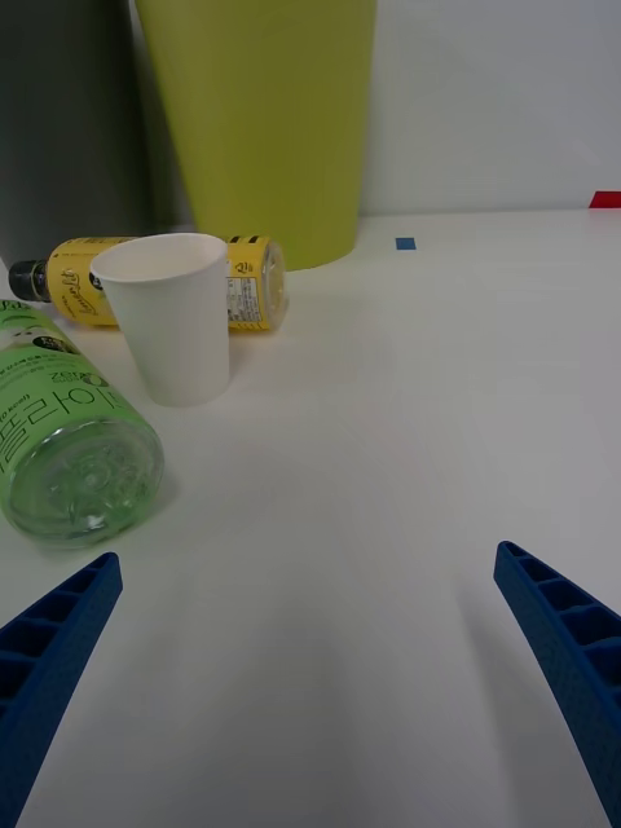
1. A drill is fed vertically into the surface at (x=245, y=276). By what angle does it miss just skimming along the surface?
31 deg
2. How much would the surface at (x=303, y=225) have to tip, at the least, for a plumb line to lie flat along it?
3 deg
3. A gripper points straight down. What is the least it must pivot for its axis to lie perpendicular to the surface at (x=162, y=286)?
83 deg
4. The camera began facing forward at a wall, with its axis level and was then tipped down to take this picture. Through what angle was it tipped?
36 deg
